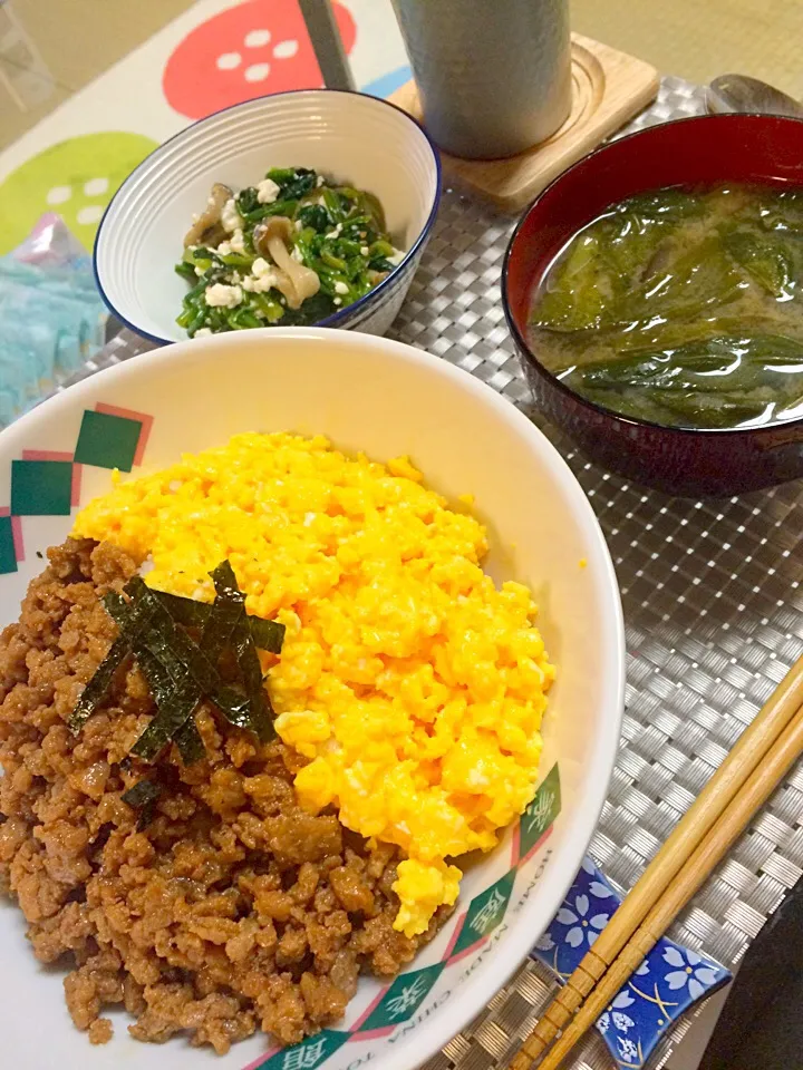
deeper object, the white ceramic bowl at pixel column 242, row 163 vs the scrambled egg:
the white ceramic bowl
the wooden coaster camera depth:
44.8 centimeters
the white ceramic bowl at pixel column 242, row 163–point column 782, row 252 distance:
20.2 centimeters
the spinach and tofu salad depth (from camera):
43.7 centimeters
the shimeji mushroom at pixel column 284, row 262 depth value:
43.3 centimeters
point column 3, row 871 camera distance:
32.7 centimeters
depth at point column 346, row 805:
31.0 centimeters
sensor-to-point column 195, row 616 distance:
32.7 centimeters
